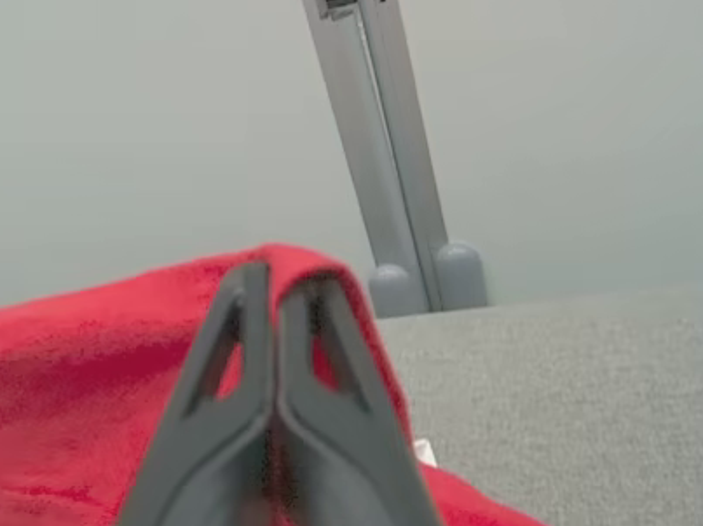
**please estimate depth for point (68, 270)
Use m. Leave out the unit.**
0.818

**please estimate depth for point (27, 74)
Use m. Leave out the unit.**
0.717

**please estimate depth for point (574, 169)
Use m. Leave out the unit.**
0.709

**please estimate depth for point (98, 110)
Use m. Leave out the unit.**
0.726

